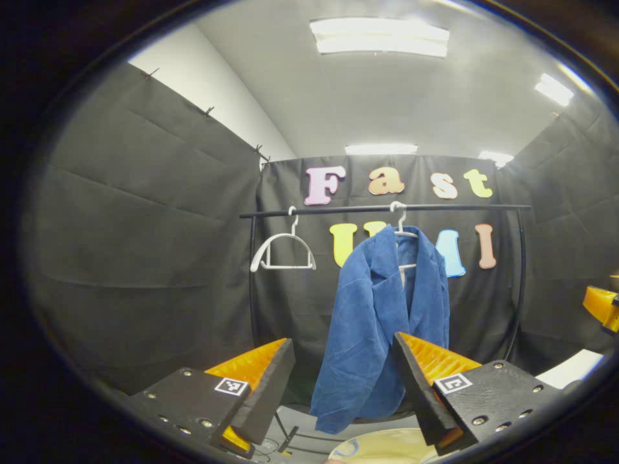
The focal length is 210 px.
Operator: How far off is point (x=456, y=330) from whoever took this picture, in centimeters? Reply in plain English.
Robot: In this image, the depth of point (x=456, y=330) is roughly 74.7cm.
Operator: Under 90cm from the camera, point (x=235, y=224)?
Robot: Nope.
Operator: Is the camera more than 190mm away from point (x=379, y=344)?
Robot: Yep.
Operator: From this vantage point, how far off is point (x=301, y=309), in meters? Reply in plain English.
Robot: The camera is separated from point (x=301, y=309) by 1.108m.
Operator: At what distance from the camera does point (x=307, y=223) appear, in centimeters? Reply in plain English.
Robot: From where the picture was taken, point (x=307, y=223) is about 130.6cm away.
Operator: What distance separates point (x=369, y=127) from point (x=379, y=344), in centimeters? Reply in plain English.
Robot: Between point (x=369, y=127) and point (x=379, y=344), the distance is 303.4cm.
